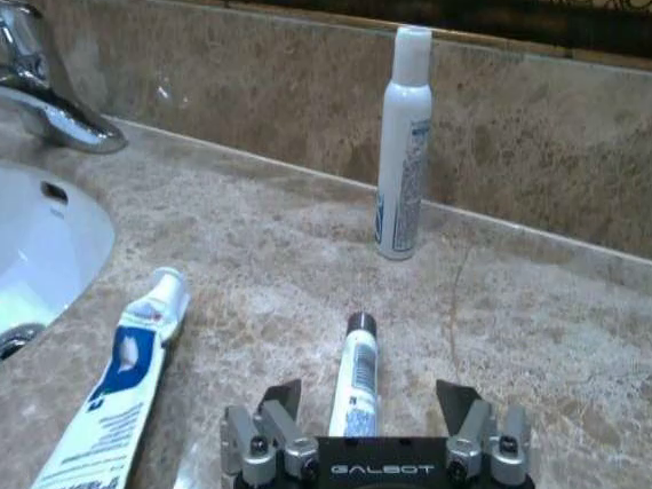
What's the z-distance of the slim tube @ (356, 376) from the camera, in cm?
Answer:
21.9 cm
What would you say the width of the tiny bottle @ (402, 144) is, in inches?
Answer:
1.4 in
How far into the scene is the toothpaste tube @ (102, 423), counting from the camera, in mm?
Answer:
189 mm
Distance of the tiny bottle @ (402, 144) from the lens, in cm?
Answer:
28.6 cm
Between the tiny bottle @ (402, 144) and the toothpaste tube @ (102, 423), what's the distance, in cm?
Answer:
23.4 cm
